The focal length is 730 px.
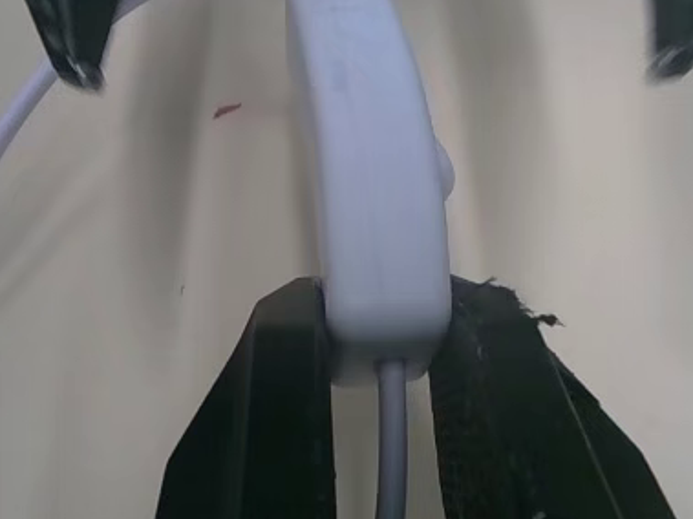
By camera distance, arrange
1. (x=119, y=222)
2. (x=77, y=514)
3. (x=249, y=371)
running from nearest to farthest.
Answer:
(x=249, y=371) < (x=77, y=514) < (x=119, y=222)

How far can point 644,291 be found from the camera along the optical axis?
0.14 meters

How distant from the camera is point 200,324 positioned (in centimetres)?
14.7

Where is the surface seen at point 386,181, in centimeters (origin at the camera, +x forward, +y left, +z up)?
(8.0, -0.4, 0.9)

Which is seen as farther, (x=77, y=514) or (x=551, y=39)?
(x=551, y=39)

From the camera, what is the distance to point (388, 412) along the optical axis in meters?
0.08

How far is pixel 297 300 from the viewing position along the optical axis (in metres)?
0.08

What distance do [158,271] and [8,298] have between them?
1.38 inches

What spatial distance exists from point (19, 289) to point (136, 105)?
0.05 metres

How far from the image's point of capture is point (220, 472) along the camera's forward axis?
6.6 cm

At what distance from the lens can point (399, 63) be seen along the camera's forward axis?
8.7cm

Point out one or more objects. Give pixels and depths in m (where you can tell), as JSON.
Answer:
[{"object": "small white oblong inline switch", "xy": [364, 167], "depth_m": 0.081}, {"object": "thin white cord", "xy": [390, 505]}]

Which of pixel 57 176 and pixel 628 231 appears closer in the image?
pixel 628 231

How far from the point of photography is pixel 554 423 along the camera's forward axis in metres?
0.07

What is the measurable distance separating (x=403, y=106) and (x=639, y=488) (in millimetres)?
47

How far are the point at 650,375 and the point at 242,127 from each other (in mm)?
100

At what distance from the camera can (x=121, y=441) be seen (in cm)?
14.0

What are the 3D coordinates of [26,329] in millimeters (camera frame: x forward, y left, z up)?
(153, 69, -15)
